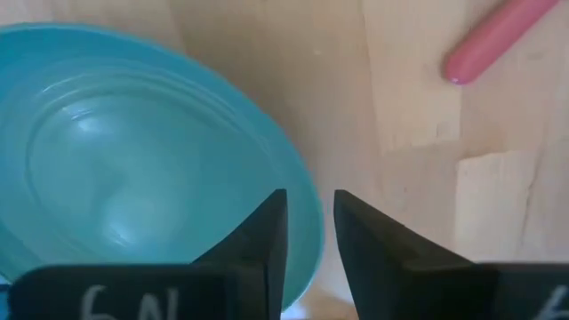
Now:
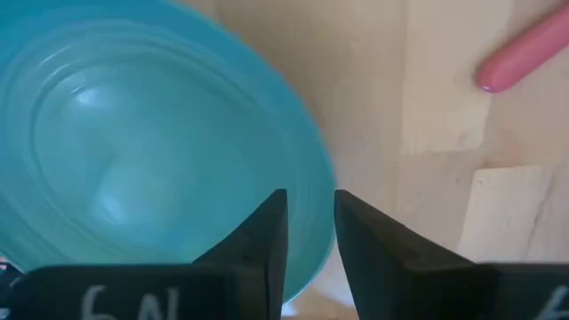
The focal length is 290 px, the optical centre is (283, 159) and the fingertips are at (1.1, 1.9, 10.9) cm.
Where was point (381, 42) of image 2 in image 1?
[343, 46]
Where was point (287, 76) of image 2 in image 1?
[258, 90]
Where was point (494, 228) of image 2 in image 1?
[487, 217]
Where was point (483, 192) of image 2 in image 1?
[469, 182]
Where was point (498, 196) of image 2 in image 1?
[485, 185]
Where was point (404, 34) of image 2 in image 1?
[365, 36]
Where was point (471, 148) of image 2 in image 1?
[451, 139]
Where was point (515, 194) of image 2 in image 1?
[502, 180]
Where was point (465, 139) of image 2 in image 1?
[442, 131]
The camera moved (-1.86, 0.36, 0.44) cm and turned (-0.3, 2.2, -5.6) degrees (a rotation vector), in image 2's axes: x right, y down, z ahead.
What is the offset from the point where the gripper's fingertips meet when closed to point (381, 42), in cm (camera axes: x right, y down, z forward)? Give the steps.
In image 1: (343, 46)
Lens distortion: small
Without the rotation = (343, 46) rotated by (0.3, -2.2, 5.6) degrees = (342, 51)
Parallax in x = 342 - 381 = -39 px
Pixels from centre = 342 - 283 = 59 px
Depth = (focal length * move right - pixels from centre * move ahead) / parallax = (290 * (-1.86) - 59 * 0.44) / (-39) = (-539.4 - 25.96) / (-39) = -565.36 / (-39) = 14.5 cm
Right of the camera = (x - centre x) * depth / focal length = (381 - 283) * 14.5 / 290 = 4.9 cm
Down from the camera = (y - centre y) * depth / focal length = (42 - 159) * 14.5 / 290 = -5.8 cm
Offset = (right, down, depth) - fingertips = (4.9, -5.8, 14.5) - (1.1, 1.9, 10.9) = (3.8, -7.7, 3.6) cm
Between the fingers? no
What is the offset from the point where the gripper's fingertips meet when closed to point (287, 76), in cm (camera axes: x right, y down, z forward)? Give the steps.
In image 1: (258, 90)
Lens distortion: small
Without the rotation = (258, 90) rotated by (0.3, -2.2, 5.6) degrees = (254, 85)
Parallax in x = 254 - 287 = -33 px
Pixels from centre = 254 - 283 = -29 px
Depth = (focal length * move right - pixels from centre * move ahead) / parallax = (290 * (-1.86) - (-29) * 0.44) / (-33) = (-539.4 - (-12.76)) / (-33) = -526.64 / (-33) = 16.0 cm
Right of the camera = (x - centre x) * depth / focal length = (287 - 283) * 16.0 / 290 = 0.2 cm
Down from the camera = (y - centre y) * depth / focal length = (76 - 159) * 16.0 / 290 = -4.6 cm
Offset = (right, down, depth) - fingertips = (0.2, -4.6, 16.0) - (1.1, 1.9, 10.9) = (-0.9, -6.5, 5.1) cm
Between the fingers? no
